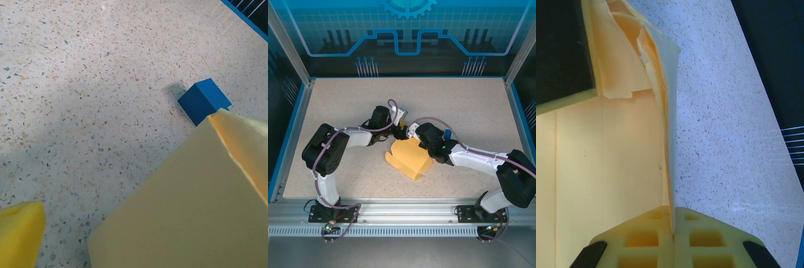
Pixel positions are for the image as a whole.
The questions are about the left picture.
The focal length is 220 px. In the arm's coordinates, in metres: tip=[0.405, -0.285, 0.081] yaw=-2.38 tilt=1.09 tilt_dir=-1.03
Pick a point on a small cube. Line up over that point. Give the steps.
Small cube: pixel (204, 101)
Where the gripper would land: (91, 229)
Gap right in the picture: about 0.109 m
Gap up in the picture: about 0.131 m
Picture right, in the arm's axes = (cos(yaw), sin(yaw)) = (cos(-2.38), sin(-2.38)) = (-0.724, -0.690)
Picture up, in the arm's axes = (-sin(yaw), cos(yaw)) = (0.690, -0.724)
Move = gap right * picture right + gap up * picture up = 0.109 * (-0.724, -0.690) + 0.131 * (0.690, -0.724) = (0.011, -0.170) m
New position = tip + move = (0.405, -0.285) + (0.011, -0.170) = (0.416, -0.455) m
Length of the move = sqrt(0.011^2 + (-0.170)^2) = 0.170 m
Already lined up (within 0.02 m)? 0.170 >= 0.02, so no
